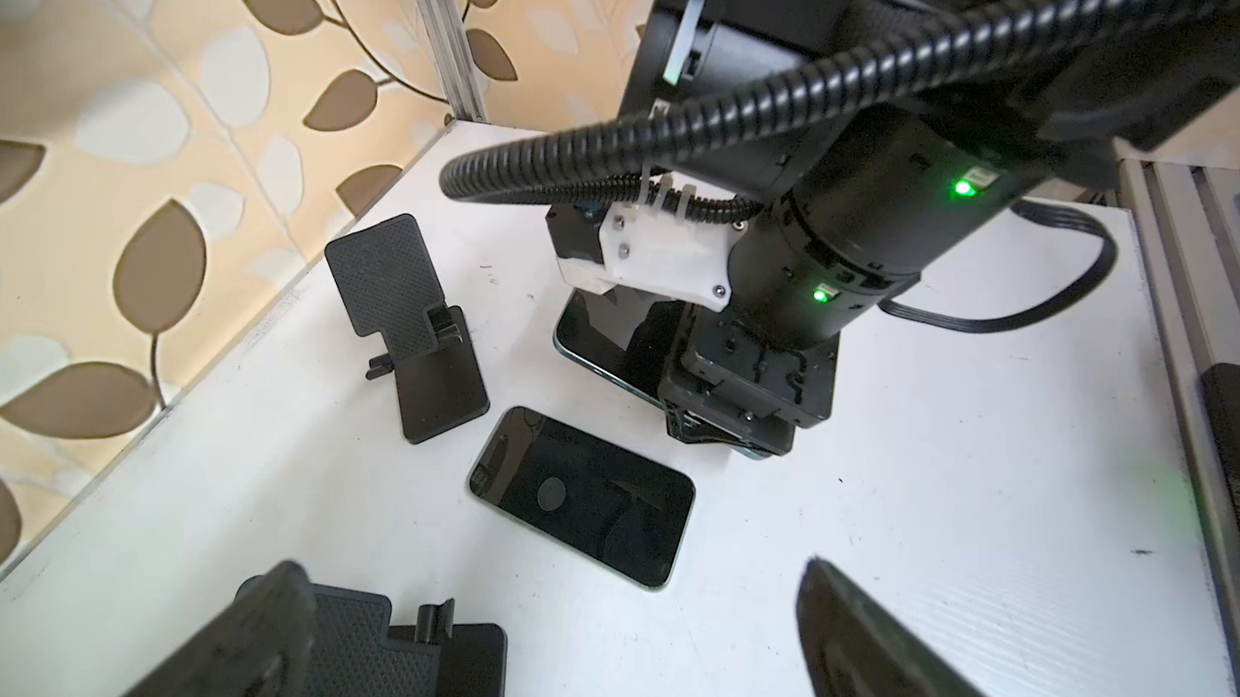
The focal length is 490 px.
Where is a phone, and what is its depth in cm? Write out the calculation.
Position in the image: (574, 485)
Edges: (490, 438), (680, 538)
Apparent size = √((680 - 490)² + (538 - 438)²) = 215 px
Real size ≈ 14.5 cm
Distance = focal length × real size / apparent size = 490 × 14.5 / 215 = 33.0 cm
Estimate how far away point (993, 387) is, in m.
0.330
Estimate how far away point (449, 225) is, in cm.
54.9
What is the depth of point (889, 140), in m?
0.138
